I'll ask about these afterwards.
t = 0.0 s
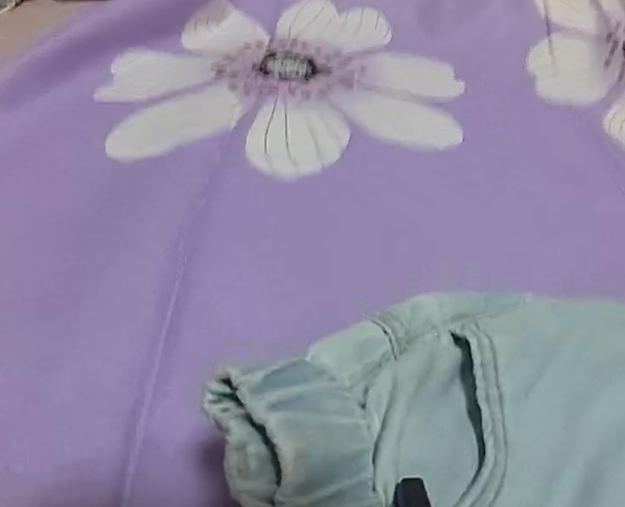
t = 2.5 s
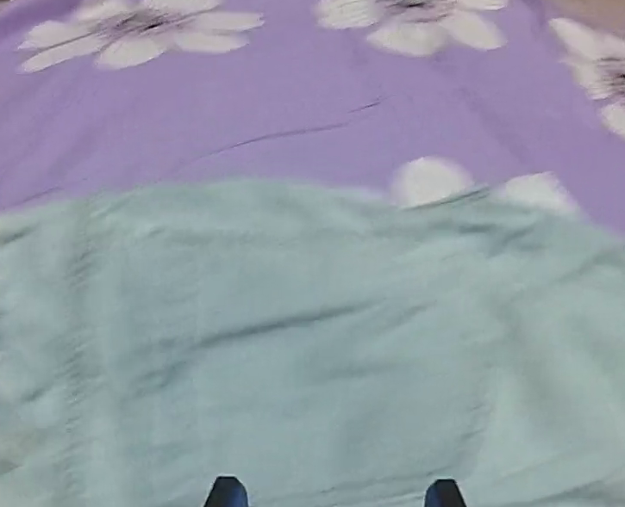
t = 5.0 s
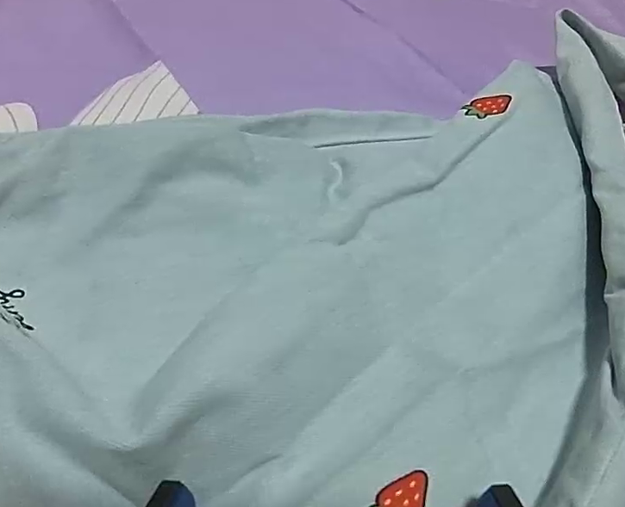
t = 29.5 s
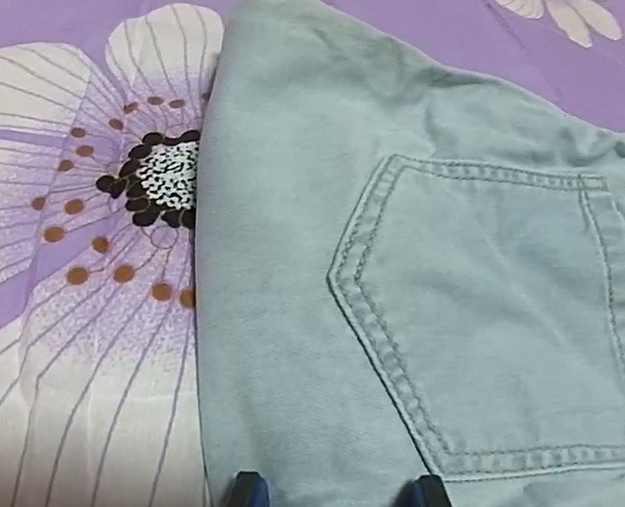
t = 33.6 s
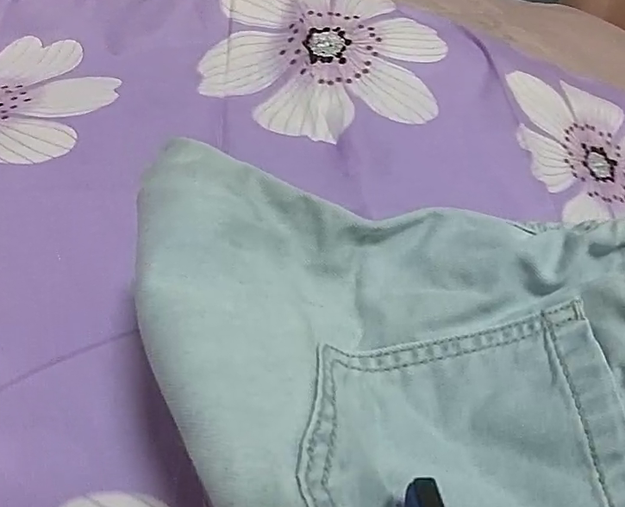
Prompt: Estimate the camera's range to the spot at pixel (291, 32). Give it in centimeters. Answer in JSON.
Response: {"answer_cm": 45.7}

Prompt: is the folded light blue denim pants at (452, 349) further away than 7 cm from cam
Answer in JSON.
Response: {"answer": true}

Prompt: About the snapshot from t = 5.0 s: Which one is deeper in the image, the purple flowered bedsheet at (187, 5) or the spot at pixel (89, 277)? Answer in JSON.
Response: {"answer": "purple flowered bedsheet at (187, 5)"}

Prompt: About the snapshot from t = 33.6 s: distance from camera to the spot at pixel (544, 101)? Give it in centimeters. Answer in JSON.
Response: {"answer_cm": 47.3}

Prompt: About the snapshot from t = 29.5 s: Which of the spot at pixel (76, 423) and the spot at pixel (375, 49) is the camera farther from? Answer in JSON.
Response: {"answer": "spot at pixel (375, 49)"}

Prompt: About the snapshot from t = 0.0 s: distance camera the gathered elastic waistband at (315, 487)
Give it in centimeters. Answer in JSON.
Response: {"answer_cm": 10.0}

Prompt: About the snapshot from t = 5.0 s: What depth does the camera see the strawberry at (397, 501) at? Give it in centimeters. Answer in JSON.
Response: {"answer_cm": 10.3}

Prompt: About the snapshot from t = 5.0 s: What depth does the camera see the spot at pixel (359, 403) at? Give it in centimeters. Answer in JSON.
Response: {"answer_cm": 11.8}

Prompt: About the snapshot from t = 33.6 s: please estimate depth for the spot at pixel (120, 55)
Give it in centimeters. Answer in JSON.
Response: {"answer_cm": 43.6}

